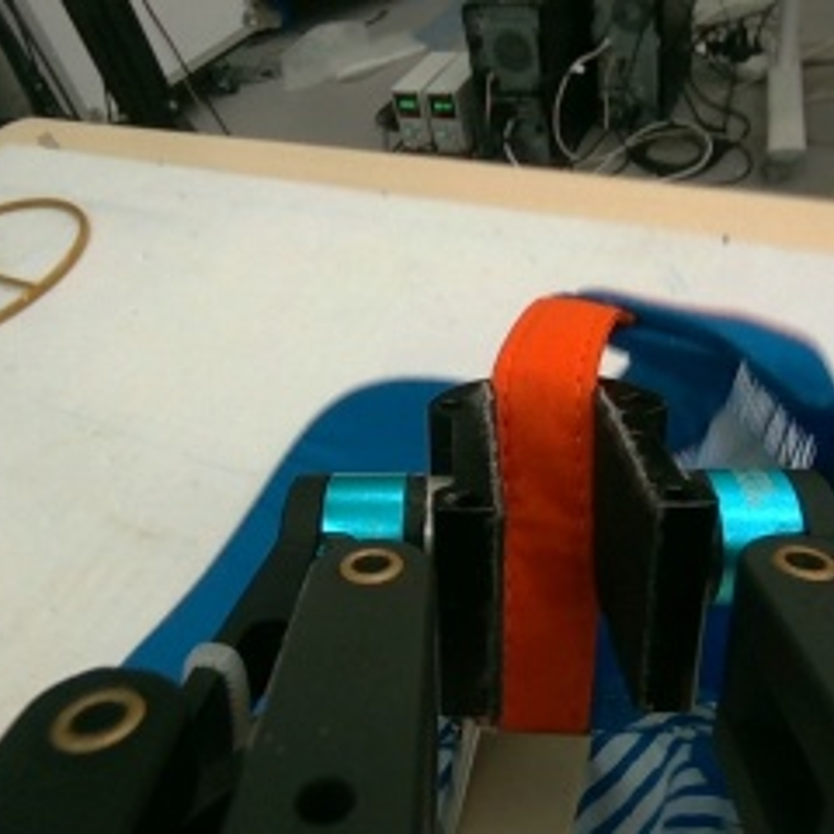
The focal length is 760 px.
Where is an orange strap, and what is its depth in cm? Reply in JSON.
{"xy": [547, 370], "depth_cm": 10.0}
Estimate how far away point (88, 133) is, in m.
0.660
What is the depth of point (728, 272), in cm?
34.1
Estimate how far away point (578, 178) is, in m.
0.455
